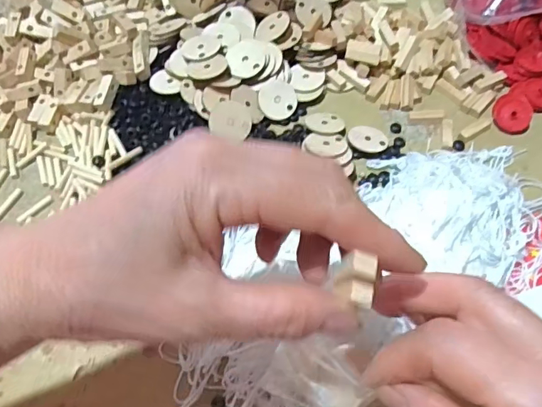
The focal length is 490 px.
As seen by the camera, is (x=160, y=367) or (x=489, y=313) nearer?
(x=489, y=313)

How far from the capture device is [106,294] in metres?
0.157

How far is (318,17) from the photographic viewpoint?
0.457 metres

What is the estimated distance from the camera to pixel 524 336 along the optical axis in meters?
0.177

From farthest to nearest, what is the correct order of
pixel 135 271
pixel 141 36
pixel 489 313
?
pixel 141 36 > pixel 489 313 > pixel 135 271

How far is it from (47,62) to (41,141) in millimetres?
82

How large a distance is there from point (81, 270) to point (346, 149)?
0.930 ft

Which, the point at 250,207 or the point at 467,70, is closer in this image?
the point at 250,207

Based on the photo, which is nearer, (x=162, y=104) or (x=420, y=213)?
(x=420, y=213)

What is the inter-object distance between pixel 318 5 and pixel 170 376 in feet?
1.143

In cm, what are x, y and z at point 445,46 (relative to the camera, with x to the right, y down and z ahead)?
(15.8, -14.1, 44.6)

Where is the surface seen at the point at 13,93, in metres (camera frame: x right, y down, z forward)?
(-0.226, -0.097, 0.434)

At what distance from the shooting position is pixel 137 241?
0.516 feet

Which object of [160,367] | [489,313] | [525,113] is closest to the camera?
[489,313]

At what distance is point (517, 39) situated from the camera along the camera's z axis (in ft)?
1.484

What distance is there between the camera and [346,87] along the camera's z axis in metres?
0.456

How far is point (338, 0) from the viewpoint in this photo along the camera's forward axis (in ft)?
1.662

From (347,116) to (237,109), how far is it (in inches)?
3.97

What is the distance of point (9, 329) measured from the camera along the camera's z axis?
164 millimetres

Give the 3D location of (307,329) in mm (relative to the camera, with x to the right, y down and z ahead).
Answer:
(13, 44, 173)

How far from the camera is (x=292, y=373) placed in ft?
1.025

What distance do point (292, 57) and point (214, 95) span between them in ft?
0.288

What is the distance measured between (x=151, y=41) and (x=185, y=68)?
7.2 centimetres
